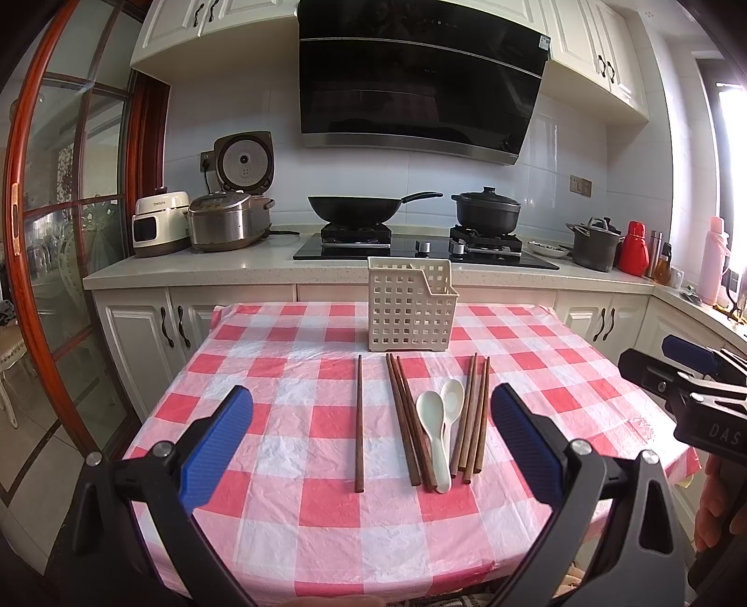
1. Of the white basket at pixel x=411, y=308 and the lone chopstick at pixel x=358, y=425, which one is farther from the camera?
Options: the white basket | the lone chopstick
the white basket
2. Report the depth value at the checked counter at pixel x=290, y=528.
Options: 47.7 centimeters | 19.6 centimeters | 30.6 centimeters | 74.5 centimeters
19.6 centimeters
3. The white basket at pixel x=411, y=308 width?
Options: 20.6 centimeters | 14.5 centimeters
14.5 centimeters
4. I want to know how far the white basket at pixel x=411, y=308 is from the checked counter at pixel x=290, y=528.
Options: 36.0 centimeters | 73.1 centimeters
36.0 centimeters
